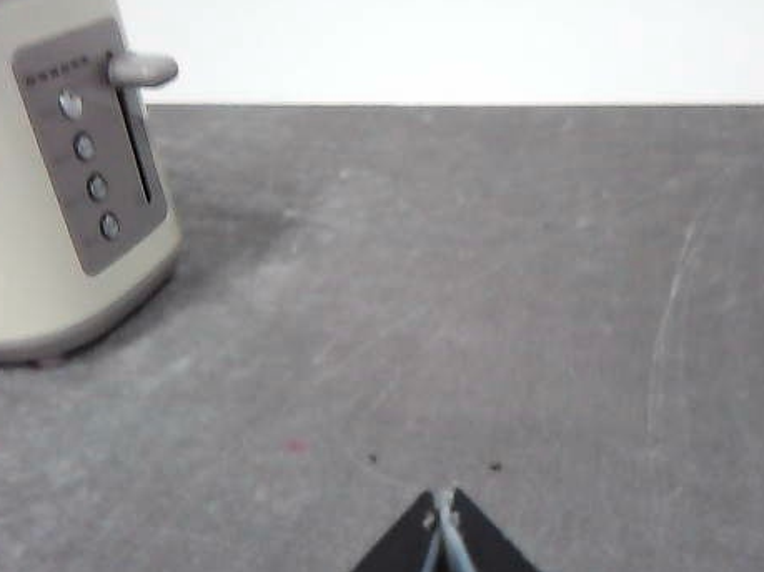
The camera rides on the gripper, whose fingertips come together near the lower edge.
1. How far left/right must the TCP travel to sit in line with the toaster at (39, 225)?
18.6 centimeters left
2. Distance between end-effector fingertips and the grey button at (109, 225)?
32.8 centimeters
3. how far do I still have to push forward to be even with the toaster at (39, 225)
24.4 centimeters
4. As viewed from the wrist camera, by how much is the toaster at (39, 225) above or below the gripper's line?
0.6 centimeters up
